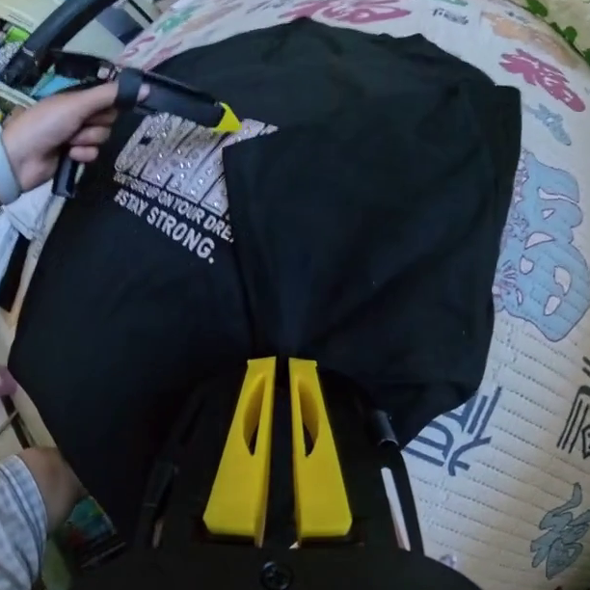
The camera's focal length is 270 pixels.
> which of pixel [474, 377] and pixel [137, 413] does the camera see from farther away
Pixel [137, 413].
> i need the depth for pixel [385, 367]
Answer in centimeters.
16.3cm.
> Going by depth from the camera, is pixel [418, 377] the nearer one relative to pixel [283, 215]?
Yes.
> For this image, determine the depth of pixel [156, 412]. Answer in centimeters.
21.8cm.
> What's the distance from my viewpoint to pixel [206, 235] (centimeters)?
24.3cm.
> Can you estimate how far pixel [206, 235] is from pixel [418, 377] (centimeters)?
20.9cm.
